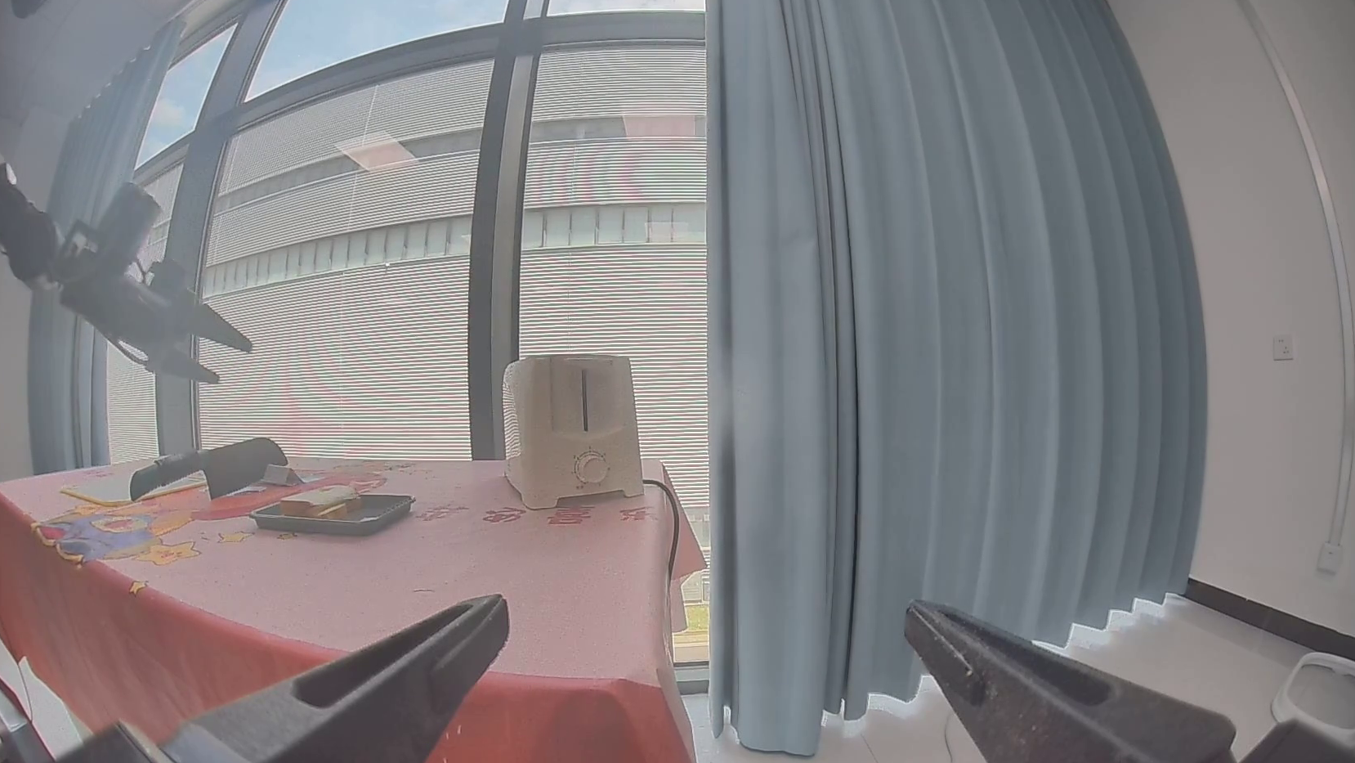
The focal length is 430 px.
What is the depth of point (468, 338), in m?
0.963
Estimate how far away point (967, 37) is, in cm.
90.2
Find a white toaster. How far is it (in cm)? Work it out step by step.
Pixel: (571, 429)
Edges: (563, 354), (576, 497)
Size in pixels = sqrt((576 - 563)^2 + (497 - 354)^2) = 144 px
Actual size ≈ 15.3 cm
Depth = focal length * actual size / size in pixels = 430 * 15.3 / 144 = 45.7 cm
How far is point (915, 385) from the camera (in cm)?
92.4
